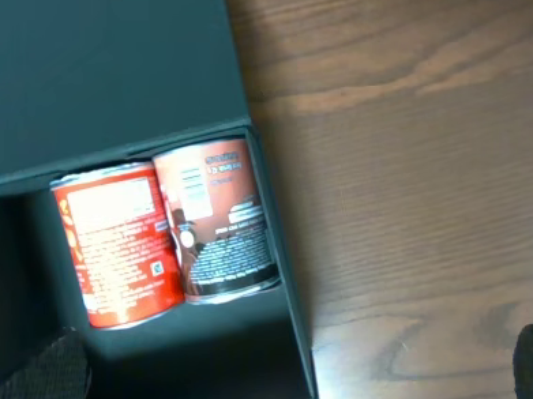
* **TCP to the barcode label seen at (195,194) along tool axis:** 18.1 cm.
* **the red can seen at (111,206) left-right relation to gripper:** Left.
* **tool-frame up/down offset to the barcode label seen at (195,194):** Down: 4.2 cm.
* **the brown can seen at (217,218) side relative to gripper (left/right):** Left.
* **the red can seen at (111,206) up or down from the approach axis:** Down.
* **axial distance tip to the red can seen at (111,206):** 17.9 cm.
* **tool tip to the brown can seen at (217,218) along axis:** 17.6 cm.
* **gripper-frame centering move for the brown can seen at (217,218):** Left: 4.9 cm and down: 5.6 cm.
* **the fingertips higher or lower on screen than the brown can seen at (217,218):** Lower.
